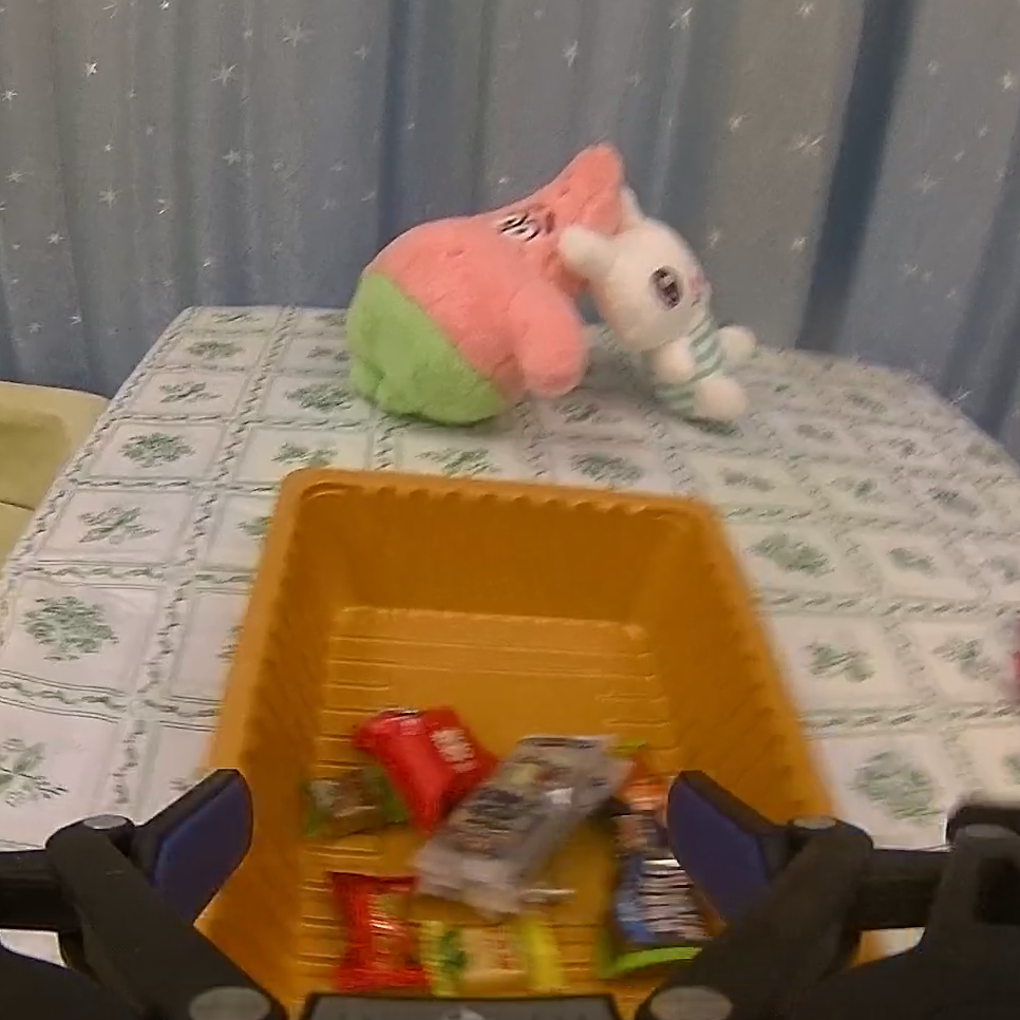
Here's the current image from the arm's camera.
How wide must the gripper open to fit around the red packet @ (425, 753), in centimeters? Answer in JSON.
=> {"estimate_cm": 4.6}
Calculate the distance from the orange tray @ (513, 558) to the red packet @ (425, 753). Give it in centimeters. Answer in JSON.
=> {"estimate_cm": 12.9}
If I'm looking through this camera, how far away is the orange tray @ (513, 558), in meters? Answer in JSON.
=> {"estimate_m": 0.385}
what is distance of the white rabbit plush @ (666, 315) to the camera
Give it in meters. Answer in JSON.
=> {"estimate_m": 0.522}
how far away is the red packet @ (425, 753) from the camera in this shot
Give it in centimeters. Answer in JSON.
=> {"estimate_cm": 28.8}
